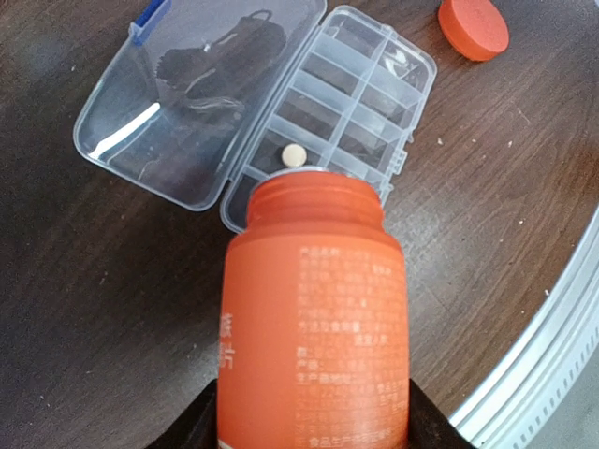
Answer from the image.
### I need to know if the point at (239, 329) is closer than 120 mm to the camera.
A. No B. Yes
B.

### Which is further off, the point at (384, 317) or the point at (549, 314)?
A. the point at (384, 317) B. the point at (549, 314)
B.

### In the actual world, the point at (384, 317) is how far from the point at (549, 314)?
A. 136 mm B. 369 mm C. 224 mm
C.

